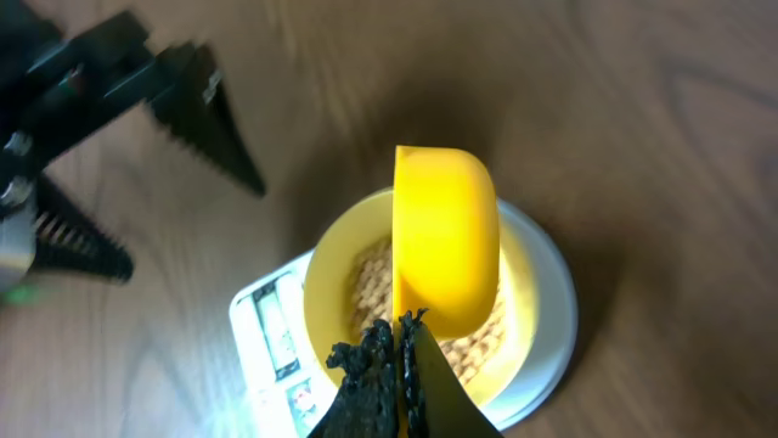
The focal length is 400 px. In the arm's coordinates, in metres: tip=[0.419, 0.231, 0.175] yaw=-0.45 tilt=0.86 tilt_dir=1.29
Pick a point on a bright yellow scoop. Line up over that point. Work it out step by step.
Bright yellow scoop: pixel (444, 208)
Spot straight below the gripper: (439, 381)
Error right in the image: about 0.016 m
Error up in the image: about 0.043 m
Image right, in the arm's axes = (cos(yaw), sin(yaw)) = (cos(-0.45), sin(-0.45)) = (0.900, -0.435)
Image up, in the arm's axes = (-sin(yaw), cos(yaw)) = (0.435, 0.900)
Move = error right * image right + error up * image up = 0.016 * (0.900, -0.435) + 0.043 * (0.435, 0.900) = (0.033, 0.032) m
Target = tip + move = (0.419, 0.231) + (0.033, 0.032) = (0.452, 0.263) m
Distance to move = sqrt(0.033^2 + 0.032^2) = 0.046 m
Lined up to begin with (within 0.02 m)? 0.046 >= 0.02, so no
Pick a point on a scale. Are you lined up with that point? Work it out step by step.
Scale: pixel (289, 389)
Spot straight below the gripper: (439, 381)
Error right in the image: about -0.097 m
Error up in the image: about -0.006 m
Image right, in the arm's axes = (cos(yaw), sin(yaw)) = (cos(-0.45), sin(-0.45)) = (0.900, -0.435)
Image up, in the arm's axes = (-sin(yaw), cos(yaw)) = (0.435, 0.900)
Move = error right * image right + error up * image up = -0.097 * (0.900, -0.435) + (-0.006) * (0.435, 0.900) = (-0.090, 0.037) m
Target = tip + move = (0.419, 0.231) + (-0.090, 0.037) = (0.329, 0.268) m
Distance to move = sqrt((-0.090)^2 + 0.037^2) = 0.097 m
Lined up (within 0.02 m)? 0.097 >= 0.02, so no
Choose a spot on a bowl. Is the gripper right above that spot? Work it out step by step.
Bowl: pixel (360, 226)
Spot straight below the gripper: (439, 381)
Error right in the image: about -0.036 m
Error up in the image: about 0.080 m
Image right, in the arm's axes = (cos(yaw), sin(yaw)) = (cos(-0.45), sin(-0.45)) = (0.900, -0.435)
Image up, in the arm's axes = (-sin(yaw), cos(yaw)) = (0.435, 0.900)
Move = error right * image right + error up * image up = -0.036 * (0.900, -0.435) + 0.080 * (0.435, 0.900) = (0.002, 0.088) m
Target = tip + move = (0.419, 0.231) + (0.002, 0.088) = (0.421, 0.319) m
Distance to move = sqrt(0.002^2 + 0.088^2) = 0.088 m
Lined up (within 0.02 m)? 0.088 >= 0.02, so no
